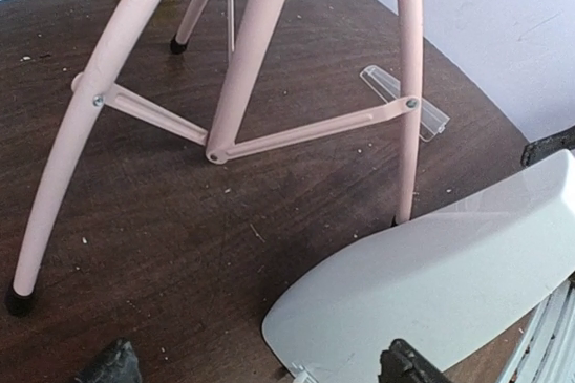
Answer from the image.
What lateral and vertical jog brings the TCP onto the line toward the pink tripod-legged metal music stand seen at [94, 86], in m? left by 0.064 and up by 0.068
By how much should the gripper move forward to bring its tips level with the pink tripod-legged metal music stand, in m? Digits only. 0.063
